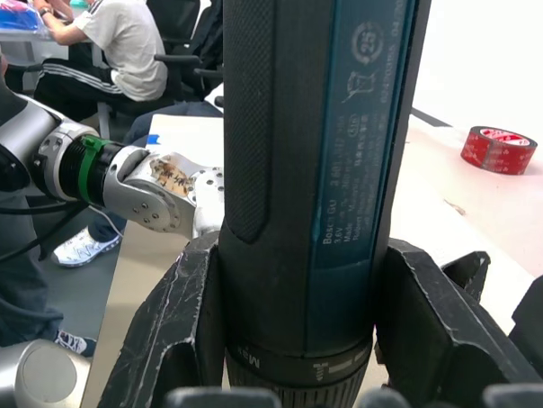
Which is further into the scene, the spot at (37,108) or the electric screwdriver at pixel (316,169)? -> spot at (37,108)
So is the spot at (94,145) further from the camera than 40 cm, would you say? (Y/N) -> N
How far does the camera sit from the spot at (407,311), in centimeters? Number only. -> 6.8
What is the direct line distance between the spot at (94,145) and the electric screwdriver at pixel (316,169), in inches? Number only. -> 10.6
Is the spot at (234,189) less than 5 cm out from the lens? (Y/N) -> N
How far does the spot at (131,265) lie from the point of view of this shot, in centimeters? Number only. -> 30.8
